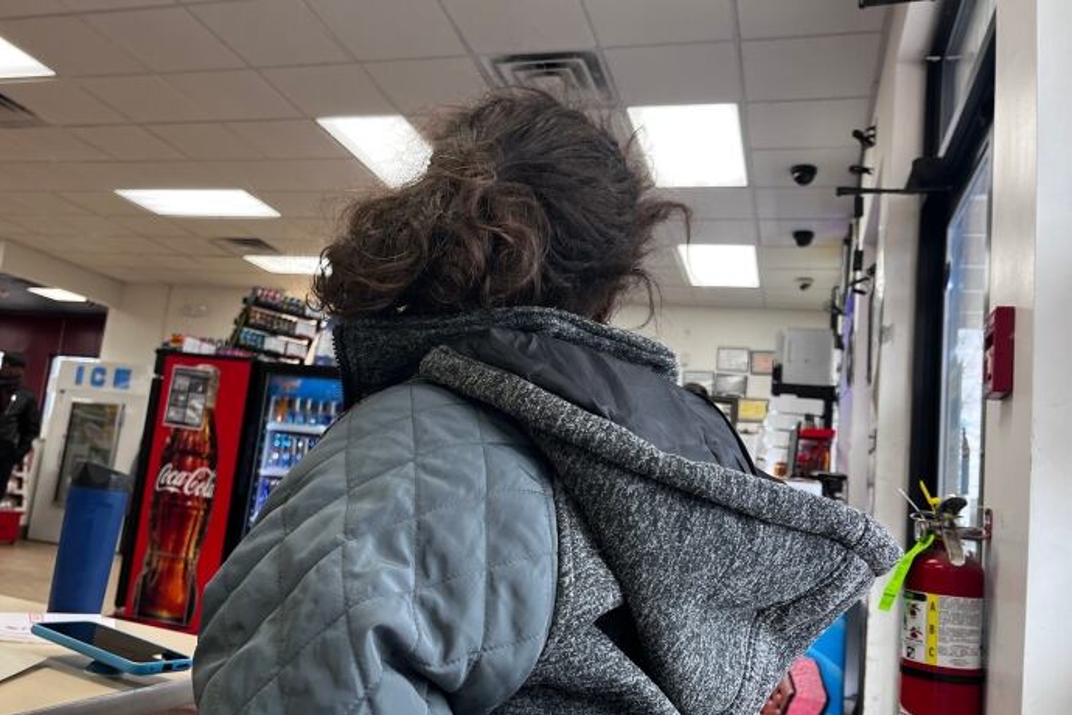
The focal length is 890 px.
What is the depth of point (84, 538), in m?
1.922
